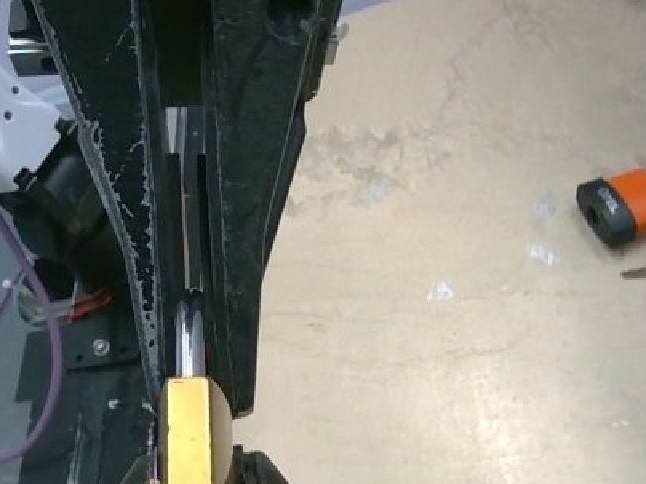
Prompt: Length of the straight line joining the spot at [357, 296] and the spot at [512, 464]? Report lengths in mm. Just the number.
Response: 157

Prompt: What depth does the camera see the spot at [357, 296] at? Report lengths in mm. Just the number.
Response: 509

Prompt: Of the spot at [512, 464] and the spot at [405, 261], which lies nearer to the camera?
Response: spot at [512, 464]

Prompt: Compute the depth of the spot at [490, 136] in camera coordinates. Report lengths in mm. Just the number.
Response: 564

